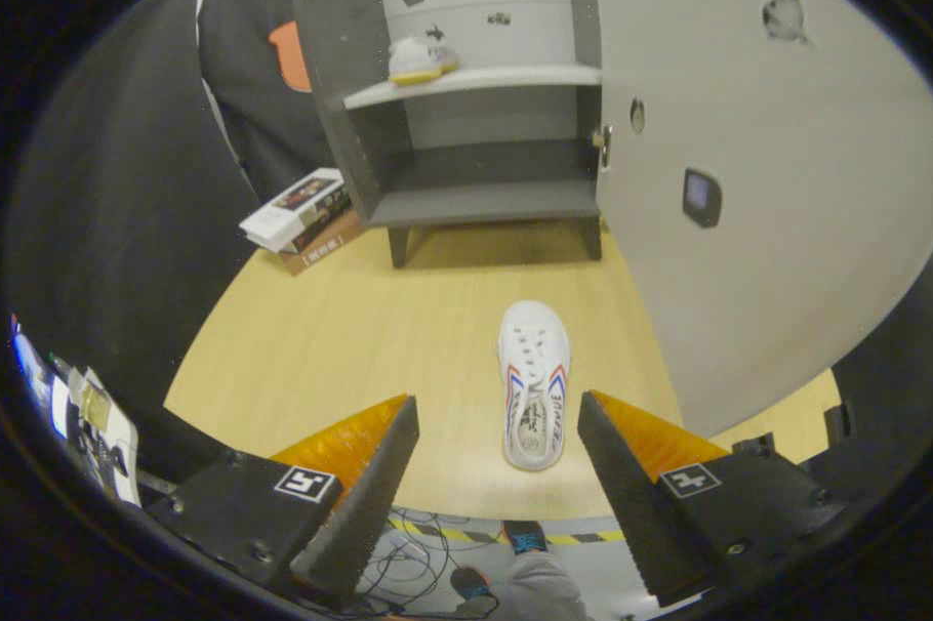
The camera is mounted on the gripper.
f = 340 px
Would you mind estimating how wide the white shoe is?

about 6.6 centimeters

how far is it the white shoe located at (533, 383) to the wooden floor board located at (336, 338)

about 31.5 centimeters

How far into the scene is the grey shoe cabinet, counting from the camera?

about 49.3 centimeters

